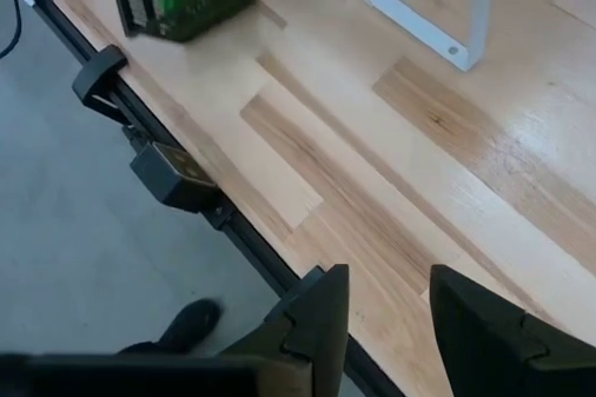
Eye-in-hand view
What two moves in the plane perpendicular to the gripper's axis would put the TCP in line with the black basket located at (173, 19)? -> 16.3 cm left; 9.7 cm up
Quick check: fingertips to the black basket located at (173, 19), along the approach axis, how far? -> 26.3 cm
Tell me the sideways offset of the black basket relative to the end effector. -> 16.3 cm left
